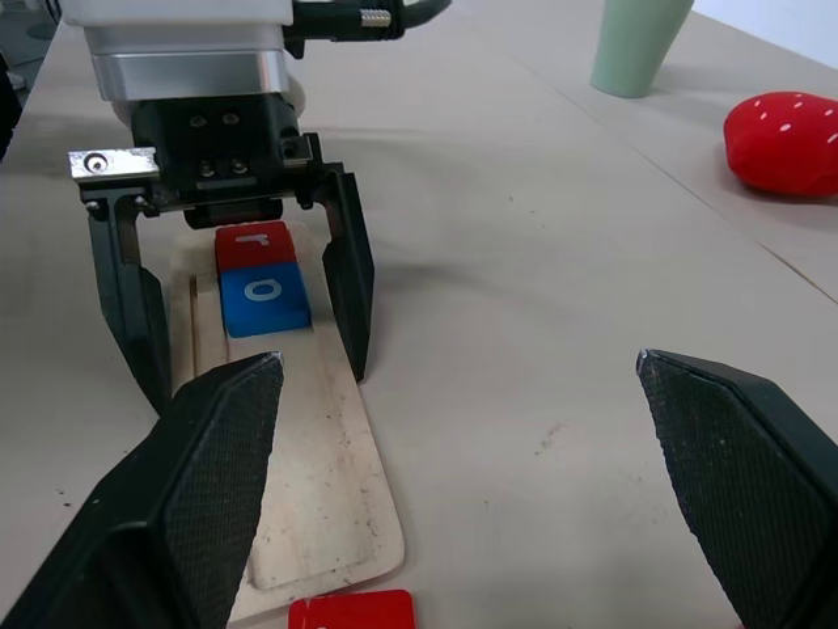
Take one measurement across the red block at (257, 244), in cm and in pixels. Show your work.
Actual size ≈ 3.1 cm
Endpoints: (216, 250), (291, 240)
Size in pixels = √((291 − 216)² + (250 − 240)²) = 76 px
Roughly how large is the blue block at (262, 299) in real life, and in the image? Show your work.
Actual size ≈ 3.1 cm
Endpoints: (223, 305), (306, 293)
Size in pixels = √((306 − 223)² + (305 − 293)²) = 84 px
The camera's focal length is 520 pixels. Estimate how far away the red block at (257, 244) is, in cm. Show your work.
Depth = focal length × actual size / size in pixels = 520 × 3.1 / 76 = 21.2 cm
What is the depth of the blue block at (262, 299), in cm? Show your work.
Depth = focal length × actual size / size in pixels = 520 × 3.1 / 84 = 19.2 cm
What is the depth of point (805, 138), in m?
0.315
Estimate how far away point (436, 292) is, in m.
0.222
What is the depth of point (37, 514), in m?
0.144
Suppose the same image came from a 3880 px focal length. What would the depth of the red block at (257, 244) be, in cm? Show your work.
Depth = focal length × actual size / size in pixels = 3880 × 3.1 / 76 = 158.3 cm
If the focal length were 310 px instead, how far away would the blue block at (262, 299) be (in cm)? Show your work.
Depth = focal length × actual size / size in pixels = 310 × 3.1 / 84 = 11.4 cm
